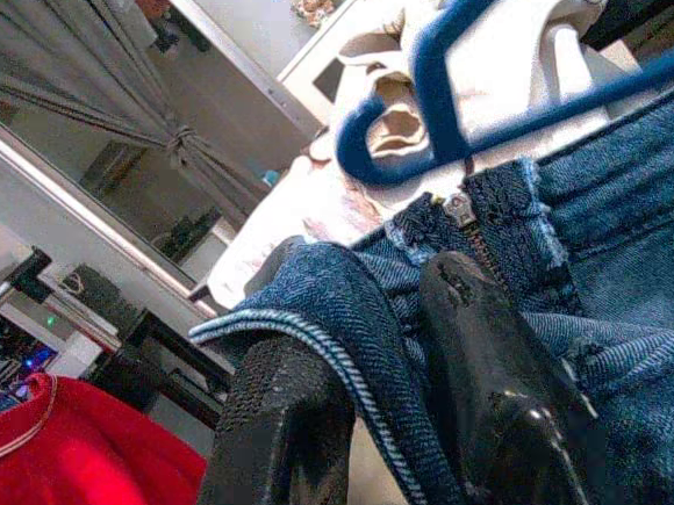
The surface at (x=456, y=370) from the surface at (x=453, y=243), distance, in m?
Straight line: 0.057m.

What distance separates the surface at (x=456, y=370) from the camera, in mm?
Its depth is about 66mm.

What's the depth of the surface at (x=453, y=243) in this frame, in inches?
Somewhere near 4.6in.

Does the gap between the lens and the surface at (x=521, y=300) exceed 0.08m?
Yes.

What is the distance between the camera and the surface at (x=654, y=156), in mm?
I'd say 110mm.

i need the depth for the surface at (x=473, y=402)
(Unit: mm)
61mm, roughly.

